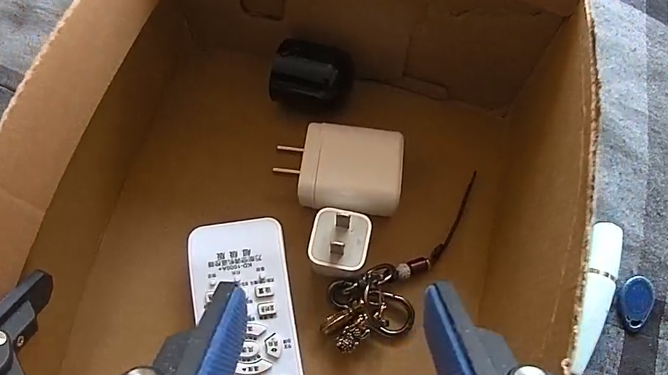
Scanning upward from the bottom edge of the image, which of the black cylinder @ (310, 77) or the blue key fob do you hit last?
the black cylinder

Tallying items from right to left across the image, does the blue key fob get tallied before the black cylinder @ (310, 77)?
yes

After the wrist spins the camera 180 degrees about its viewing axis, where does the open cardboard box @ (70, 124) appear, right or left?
right

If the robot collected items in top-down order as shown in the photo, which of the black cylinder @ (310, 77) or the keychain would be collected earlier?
the black cylinder

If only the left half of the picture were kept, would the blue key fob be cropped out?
yes

